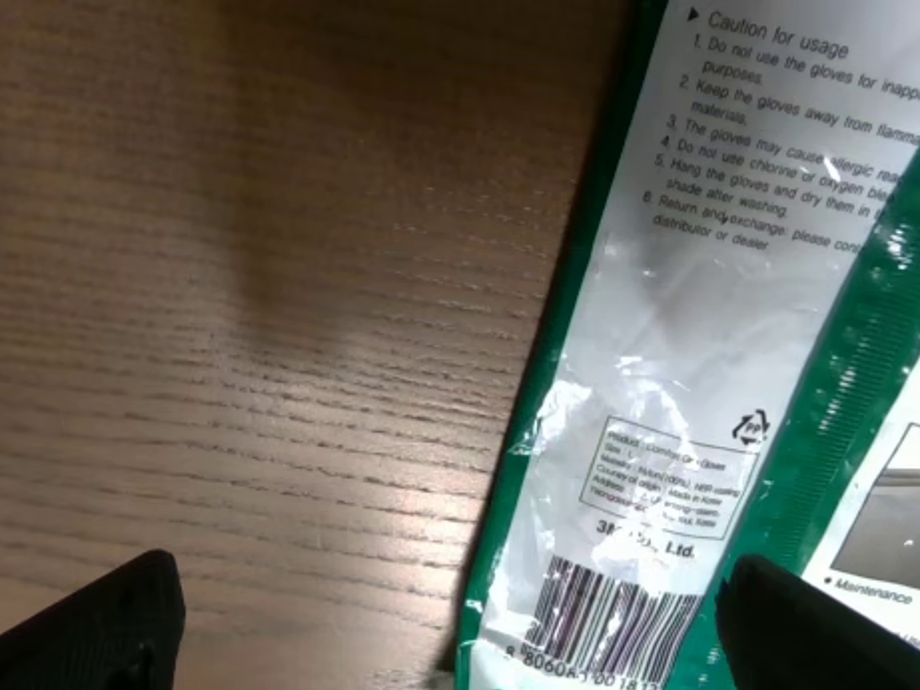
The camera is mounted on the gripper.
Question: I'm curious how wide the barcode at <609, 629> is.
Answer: I'd say 1.3 in.

